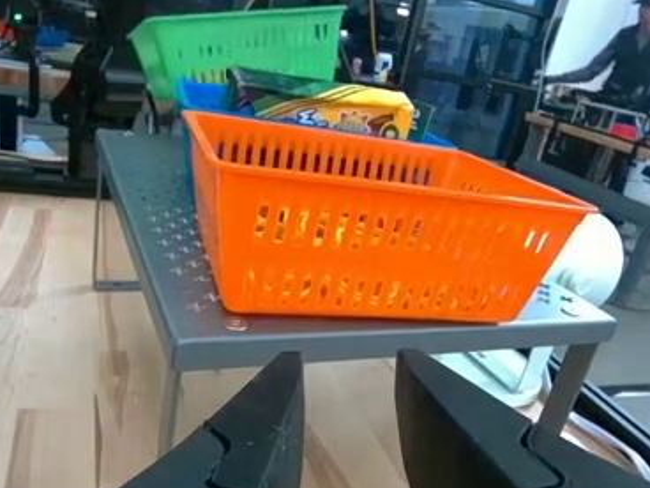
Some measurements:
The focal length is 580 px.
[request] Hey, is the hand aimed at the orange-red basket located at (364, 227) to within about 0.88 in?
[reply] Yes.
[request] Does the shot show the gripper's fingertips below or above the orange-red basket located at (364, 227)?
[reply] Below.
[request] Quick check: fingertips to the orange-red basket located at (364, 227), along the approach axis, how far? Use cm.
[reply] 10.6 cm.
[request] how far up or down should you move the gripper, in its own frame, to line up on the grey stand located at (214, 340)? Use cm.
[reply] Down 3.0 cm.
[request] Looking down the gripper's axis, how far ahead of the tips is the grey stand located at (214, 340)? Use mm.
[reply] 81 mm.
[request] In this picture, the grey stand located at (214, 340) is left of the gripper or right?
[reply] Left.
